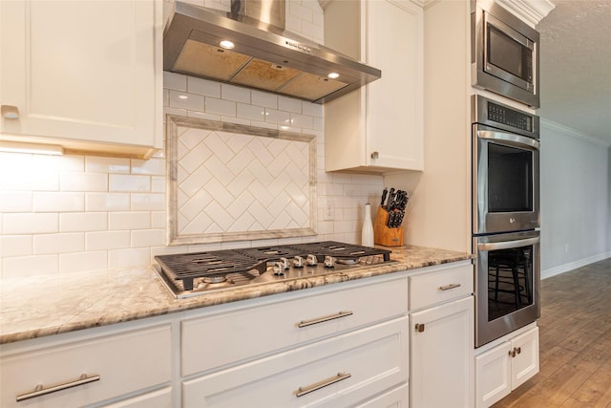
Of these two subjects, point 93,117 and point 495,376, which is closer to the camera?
point 93,117

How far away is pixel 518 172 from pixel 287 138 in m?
1.46

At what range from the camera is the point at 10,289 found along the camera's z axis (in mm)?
1072

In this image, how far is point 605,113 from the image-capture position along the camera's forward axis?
15.1 ft

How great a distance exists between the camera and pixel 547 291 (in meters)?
4.29

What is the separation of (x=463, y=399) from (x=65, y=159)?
2210 millimetres

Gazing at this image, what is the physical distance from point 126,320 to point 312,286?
0.57 m

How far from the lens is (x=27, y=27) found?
98 cm

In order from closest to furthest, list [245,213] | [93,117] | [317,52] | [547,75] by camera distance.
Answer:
[93,117]
[317,52]
[245,213]
[547,75]

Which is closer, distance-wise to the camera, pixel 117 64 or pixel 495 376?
pixel 117 64

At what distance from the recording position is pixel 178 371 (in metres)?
0.91

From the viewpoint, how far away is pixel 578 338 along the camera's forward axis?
287cm

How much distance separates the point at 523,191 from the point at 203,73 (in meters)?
2.02

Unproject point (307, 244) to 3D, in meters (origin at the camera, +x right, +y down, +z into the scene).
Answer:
(0.01, 0.24, 1.90)

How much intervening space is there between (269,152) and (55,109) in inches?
39.2

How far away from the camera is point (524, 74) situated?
205cm

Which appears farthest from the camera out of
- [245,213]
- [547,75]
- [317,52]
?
[547,75]

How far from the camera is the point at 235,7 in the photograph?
1.61m

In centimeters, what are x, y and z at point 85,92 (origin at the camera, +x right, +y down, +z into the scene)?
(-72, -37, 106)

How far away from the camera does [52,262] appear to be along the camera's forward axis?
1278mm

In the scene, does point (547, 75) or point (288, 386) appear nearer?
point (288, 386)

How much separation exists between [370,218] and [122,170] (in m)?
1.45

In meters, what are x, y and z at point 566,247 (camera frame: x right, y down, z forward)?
(4.42, 0.74, 5.47)
